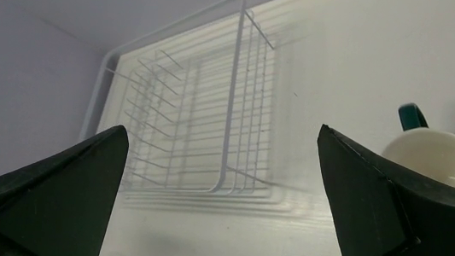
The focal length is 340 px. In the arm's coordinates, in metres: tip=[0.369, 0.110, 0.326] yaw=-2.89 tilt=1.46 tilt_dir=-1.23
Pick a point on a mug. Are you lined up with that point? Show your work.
Mug: at (437, 154)
Going straight down, the gripper lands at: (416, 230)
Gap right in the picture ≈ 0.050 m
Gap up in the picture ≈ 0.050 m
Picture right, in the arm's axes = (cos(yaw), sin(yaw)) = (cos(-2.89), sin(-2.89)) = (-0.969, -0.249)
Picture up, in the arm's axes = (-sin(yaw), cos(yaw)) = (0.249, -0.969)
Move = gap right × picture right + gap up × picture up = 0.050 × (-0.969, -0.249) + 0.050 × (0.249, -0.969) = (-0.036, -0.061) m
New position = tip + move = (0.369, 0.110) + (-0.036, -0.061) = (0.333, 0.049) m
Distance to move = √((-0.036)² + (-0.061)²) = 0.071 m
Lined up (within 0.02 m)? 0.071 ≥ 0.02, so no
